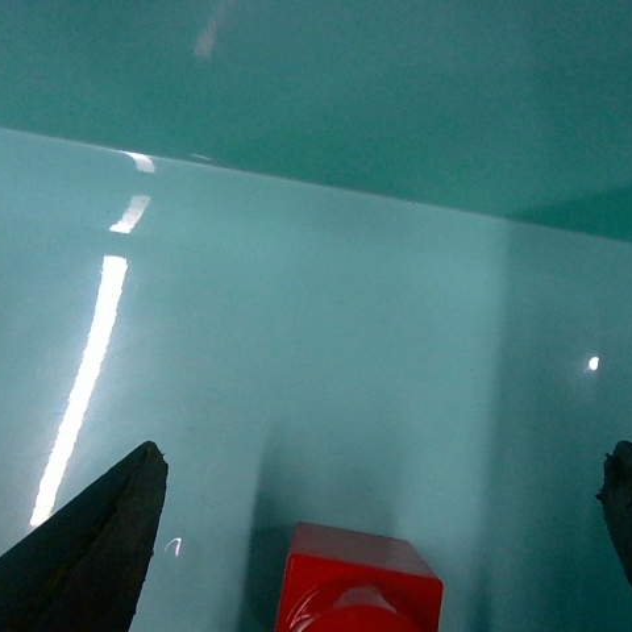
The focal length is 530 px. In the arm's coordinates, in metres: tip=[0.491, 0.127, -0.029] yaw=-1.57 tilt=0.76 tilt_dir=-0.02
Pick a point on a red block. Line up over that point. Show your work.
Red block: pixel (358, 579)
Where the gripper would land: (361, 450)
Offset right in the image ≈ -0.003 m
Offset up in the image ≈ -0.024 m
Image right, in the arm's axes = (cos(yaw), sin(yaw)) = (cos(-1.57), sin(-1.57)) = (0.001, -1.000)
Image up, in the arm's axes = (-sin(yaw), cos(yaw)) = (1.000, 0.001)
Move = offset right * image right + offset up * image up = -0.003 * (0.001, -1.000) + (-0.024) * (1.000, 0.001) = (-0.024, 0.003) m
Target = tip + move = (0.491, 0.127) + (-0.024, 0.003) = (0.467, 0.130) m
Distance to move = sqrt((-0.024)^2 + 0.003^2) = 0.024 m
Lined up to begin with (within 0.02 m)? 0.024 >= 0.02, so no
